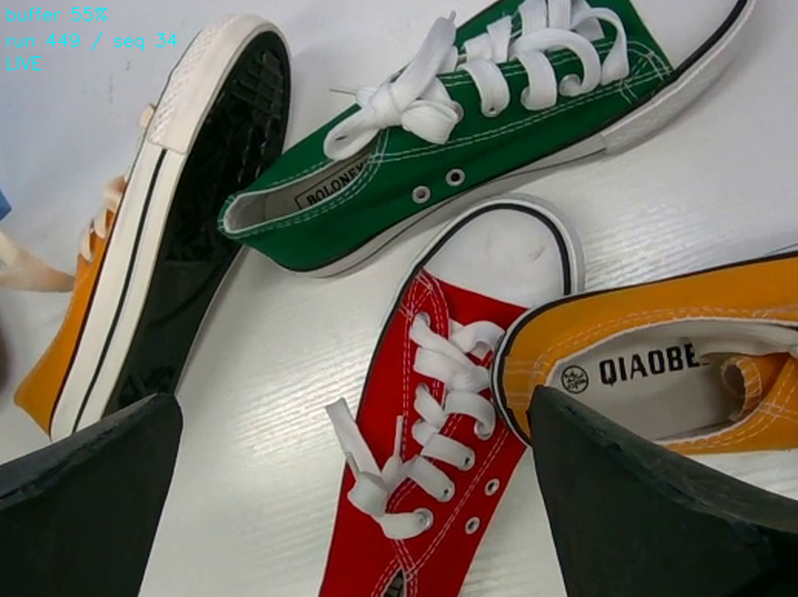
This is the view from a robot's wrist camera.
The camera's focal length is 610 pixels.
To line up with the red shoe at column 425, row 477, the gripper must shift right.
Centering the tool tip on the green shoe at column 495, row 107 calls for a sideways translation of 5.5 centimeters to the right.
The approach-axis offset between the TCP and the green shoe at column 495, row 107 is 14.7 centimeters.
